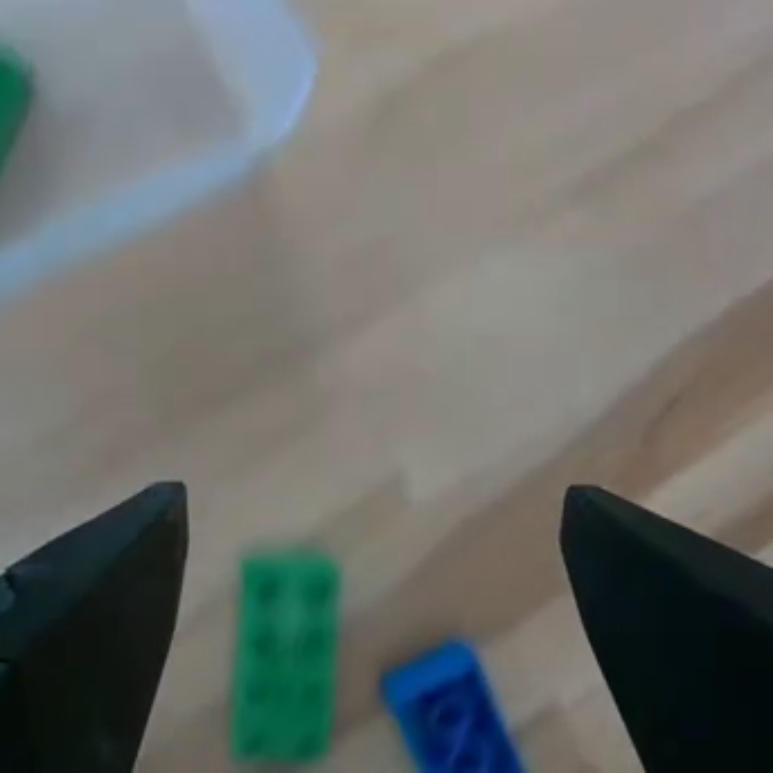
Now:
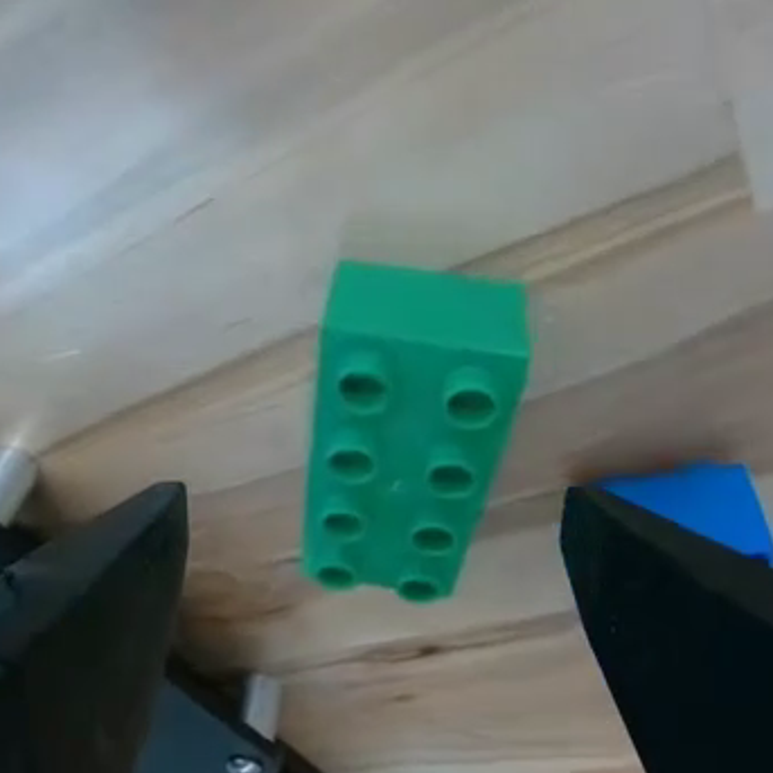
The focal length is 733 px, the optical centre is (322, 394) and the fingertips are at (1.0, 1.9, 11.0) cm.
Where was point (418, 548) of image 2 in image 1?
[303, 707]
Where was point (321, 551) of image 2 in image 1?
[245, 723]
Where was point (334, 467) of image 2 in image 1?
[256, 649]
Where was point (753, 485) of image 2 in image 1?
[476, 660]
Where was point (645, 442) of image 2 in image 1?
[412, 640]
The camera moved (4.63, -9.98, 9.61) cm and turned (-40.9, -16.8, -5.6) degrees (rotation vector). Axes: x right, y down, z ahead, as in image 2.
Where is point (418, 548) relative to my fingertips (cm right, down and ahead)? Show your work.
Same point in image 1: (303, 707)
Lens distortion: small
Without the rotation = (303, 707) rotated by (40.9, 16.8, 5.6) degrees = (525, 165)
Shift in y = 165 − 548 = -383 px
Pixels from centre = 165 − 394 = -229 px
Depth = (focal length × move down − pixels from centre × move ahead) ÷ shift = (733 × (-9.98) − (-229) × 9.61) ÷ (-383) = (-7315.34 − (-2200.69)) ÷ (-383) = -5114.65 ÷ (-383) = 13.4 cm
Right of the camera = (x − centre x) × depth ÷ focal length = (418 − 322) × 13.4 ÷ 733 = 1.8 cm
Down from the camera = (y − centre y) × depth ÷ focal length = (548 − 394) × 13.4 ÷ 733 = 2.8 cm
From the fingertips = (right, down, depth) − fingertips = (1.8, 2.8, 13.4) − (1.0, 1.9, 11.0) = (0.8, 0.9, 2.4) cm
Between the fingers? no
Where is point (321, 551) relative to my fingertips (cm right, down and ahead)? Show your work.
Same point in image 1: (245, 723)
Lens distortion: small
Without the rotation = (245, 723) rotated by (40.9, 16.8, 5.6) degrees = (465, 173)
Shift in y = 173 − 551 = -378 px
Pixels from centre = 173 − 394 = -221 px
Depth = (focal length × move down − pixels from centre × move ahead) ÷ shift = (733 × (-9.98) − (-221) × 9.61) ÷ (-378) = (-7315.34 − (-2123.81)) ÷ (-378) = -5191.53 ÷ (-378) = 13.7 cm
Right of the camera = (x − centre x) × depth ÷ focal length = (321 − 322) × 13.7 ÷ 733 = 0.0 cm
Down from the camera = (y − centre y) × depth ÷ focal length = (551 − 394) × 13.7 ÷ 733 = 2.9 cm
From the fingertips = (right, down, depth) − fingertips = (0.0, 2.9, 13.7) − (1.0, 1.9, 11.0) = (-1.0, 1.0, 2.7) cm
Between the fingers? no
